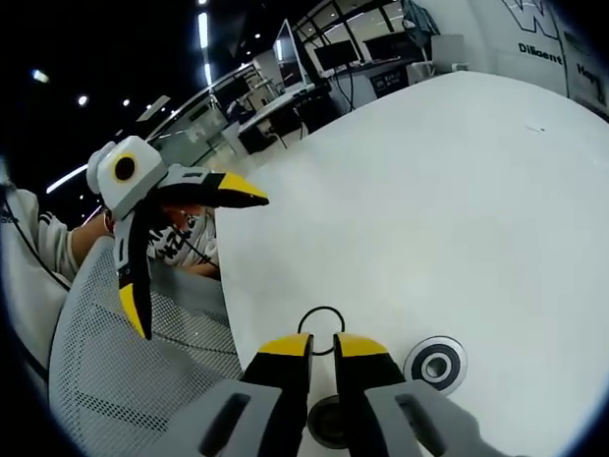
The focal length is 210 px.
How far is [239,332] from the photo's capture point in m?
0.194

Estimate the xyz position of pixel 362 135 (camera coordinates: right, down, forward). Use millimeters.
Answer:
(113, -186, 373)

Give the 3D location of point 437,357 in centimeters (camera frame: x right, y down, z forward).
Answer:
(7.7, 7.5, 8.6)

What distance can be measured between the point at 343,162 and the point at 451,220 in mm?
208

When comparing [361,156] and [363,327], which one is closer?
[363,327]

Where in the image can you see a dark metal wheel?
(436, 365)

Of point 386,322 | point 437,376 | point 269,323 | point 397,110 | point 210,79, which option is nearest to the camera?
point 437,376

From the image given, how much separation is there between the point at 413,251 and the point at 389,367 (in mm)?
120

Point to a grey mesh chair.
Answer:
(120,386)

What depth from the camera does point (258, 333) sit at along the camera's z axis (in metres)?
0.183

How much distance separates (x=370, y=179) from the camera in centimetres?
26.3

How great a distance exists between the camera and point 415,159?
249mm

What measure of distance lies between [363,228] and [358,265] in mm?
46

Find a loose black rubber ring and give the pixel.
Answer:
(320, 319)

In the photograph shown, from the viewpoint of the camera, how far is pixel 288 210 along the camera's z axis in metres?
0.303

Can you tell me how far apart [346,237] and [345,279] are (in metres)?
0.051

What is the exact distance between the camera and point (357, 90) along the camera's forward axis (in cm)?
168.1

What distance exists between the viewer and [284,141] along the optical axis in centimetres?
312.2

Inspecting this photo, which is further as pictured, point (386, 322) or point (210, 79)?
point (210, 79)

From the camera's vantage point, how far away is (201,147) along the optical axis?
4.666m
